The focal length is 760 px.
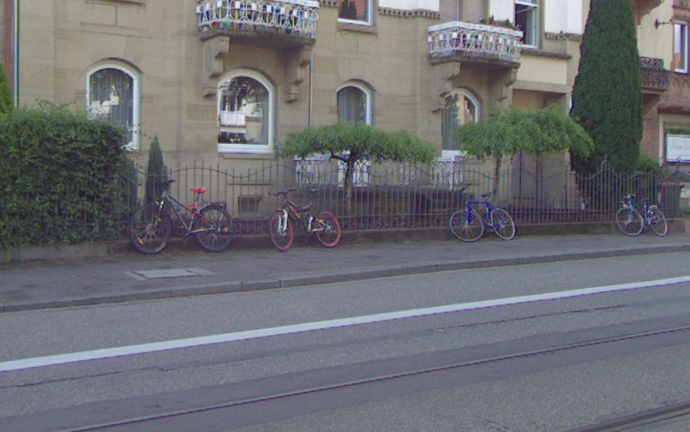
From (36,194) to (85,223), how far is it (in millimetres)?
910

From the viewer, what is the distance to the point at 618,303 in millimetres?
9076

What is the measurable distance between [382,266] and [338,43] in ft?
37.6

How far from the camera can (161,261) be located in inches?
411

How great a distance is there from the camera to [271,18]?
59.7 feet

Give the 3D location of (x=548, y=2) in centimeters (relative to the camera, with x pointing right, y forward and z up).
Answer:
(683, 2711, 705)

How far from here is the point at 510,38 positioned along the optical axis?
78.1ft

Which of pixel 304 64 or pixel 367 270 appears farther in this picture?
pixel 304 64

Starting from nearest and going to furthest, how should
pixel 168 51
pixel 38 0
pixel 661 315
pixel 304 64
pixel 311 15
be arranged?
pixel 661 315
pixel 38 0
pixel 168 51
pixel 311 15
pixel 304 64

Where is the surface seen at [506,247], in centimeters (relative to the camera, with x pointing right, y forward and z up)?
(273, 1393, -51)

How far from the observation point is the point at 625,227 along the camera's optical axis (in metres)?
19.0

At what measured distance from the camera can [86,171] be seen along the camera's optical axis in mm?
10826

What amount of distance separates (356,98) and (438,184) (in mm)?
3924

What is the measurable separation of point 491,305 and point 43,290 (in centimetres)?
495

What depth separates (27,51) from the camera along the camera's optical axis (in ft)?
50.9

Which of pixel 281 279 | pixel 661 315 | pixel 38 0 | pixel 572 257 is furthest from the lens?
pixel 38 0

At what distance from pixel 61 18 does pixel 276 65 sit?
5.75 meters

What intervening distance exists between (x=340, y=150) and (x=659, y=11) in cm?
1818

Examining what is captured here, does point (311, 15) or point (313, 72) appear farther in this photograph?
point (313, 72)

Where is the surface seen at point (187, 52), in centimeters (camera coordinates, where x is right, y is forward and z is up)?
(-384, 1791, 381)

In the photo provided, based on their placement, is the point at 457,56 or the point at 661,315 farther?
the point at 457,56

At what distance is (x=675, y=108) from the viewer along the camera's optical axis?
106ft

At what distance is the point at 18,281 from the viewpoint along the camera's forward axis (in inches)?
334
